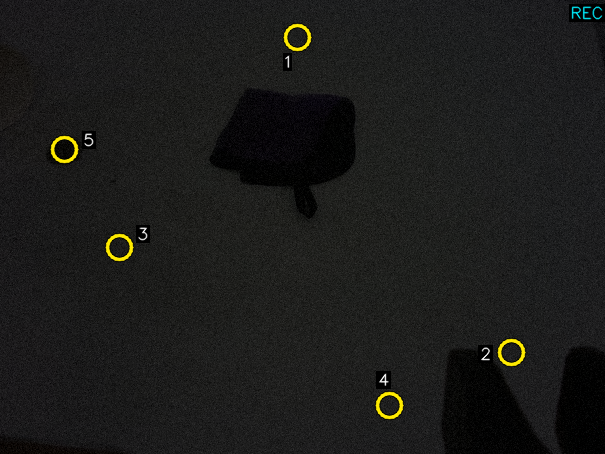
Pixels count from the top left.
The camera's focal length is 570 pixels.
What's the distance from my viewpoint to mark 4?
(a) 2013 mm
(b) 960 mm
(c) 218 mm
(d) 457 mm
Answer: d
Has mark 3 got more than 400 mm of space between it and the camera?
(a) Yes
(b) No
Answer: a
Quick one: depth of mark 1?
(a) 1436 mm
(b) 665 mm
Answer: b
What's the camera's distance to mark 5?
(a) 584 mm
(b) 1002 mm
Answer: a
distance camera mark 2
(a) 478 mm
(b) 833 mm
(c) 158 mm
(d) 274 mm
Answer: a
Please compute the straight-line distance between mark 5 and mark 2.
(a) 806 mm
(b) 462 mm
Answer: b
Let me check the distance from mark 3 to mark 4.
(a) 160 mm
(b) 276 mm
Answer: b
